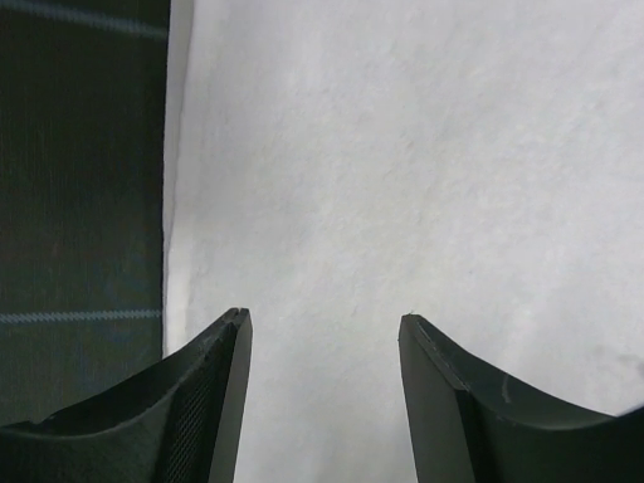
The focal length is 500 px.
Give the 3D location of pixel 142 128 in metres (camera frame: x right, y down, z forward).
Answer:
(-0.064, -0.040, 0.179)

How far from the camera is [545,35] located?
215 millimetres

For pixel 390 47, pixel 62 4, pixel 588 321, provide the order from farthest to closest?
1. pixel 588 321
2. pixel 390 47
3. pixel 62 4

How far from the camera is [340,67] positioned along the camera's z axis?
0.610ft

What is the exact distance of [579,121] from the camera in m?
0.243

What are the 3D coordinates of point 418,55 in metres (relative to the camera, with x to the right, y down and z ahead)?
(0.038, -0.073, 0.196)

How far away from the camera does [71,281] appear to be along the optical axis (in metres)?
0.188

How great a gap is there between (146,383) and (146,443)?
0.026m

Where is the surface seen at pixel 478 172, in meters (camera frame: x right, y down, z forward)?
(0.073, -0.032, 0.230)

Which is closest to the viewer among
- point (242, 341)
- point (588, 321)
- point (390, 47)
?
point (242, 341)

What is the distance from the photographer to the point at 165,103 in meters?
0.179

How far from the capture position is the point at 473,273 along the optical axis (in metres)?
0.254

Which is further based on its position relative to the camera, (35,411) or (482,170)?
(482,170)

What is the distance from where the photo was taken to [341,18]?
17.9 cm

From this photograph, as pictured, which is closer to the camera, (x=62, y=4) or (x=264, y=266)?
(x=62, y=4)

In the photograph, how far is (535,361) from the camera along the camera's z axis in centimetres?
29.9

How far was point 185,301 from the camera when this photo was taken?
0.206 metres

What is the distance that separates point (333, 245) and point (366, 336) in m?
0.054

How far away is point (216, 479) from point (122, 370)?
0.400 ft

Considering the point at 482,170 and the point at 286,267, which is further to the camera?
the point at 482,170

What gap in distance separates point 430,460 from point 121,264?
140mm

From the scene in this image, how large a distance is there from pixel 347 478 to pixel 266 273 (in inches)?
6.36

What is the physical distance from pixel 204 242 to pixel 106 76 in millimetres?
68
